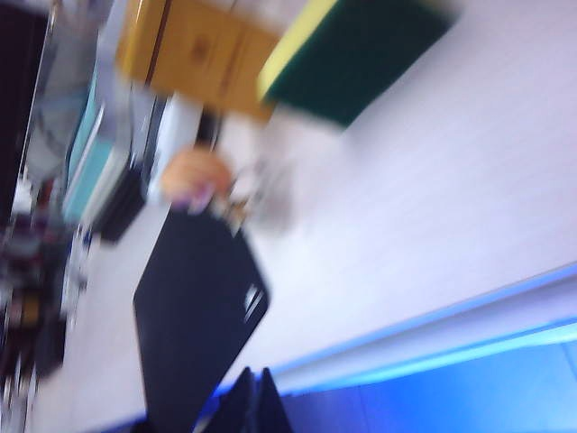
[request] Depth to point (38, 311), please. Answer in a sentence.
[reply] From the lens, point (38, 311) is about 149 centimetres away.
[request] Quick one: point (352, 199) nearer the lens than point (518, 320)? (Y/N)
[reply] N
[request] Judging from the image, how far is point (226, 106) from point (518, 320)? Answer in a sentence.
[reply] The vector from point (226, 106) to point (518, 320) has a length of 28 centimetres.
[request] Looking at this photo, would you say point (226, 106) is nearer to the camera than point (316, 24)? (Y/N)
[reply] N
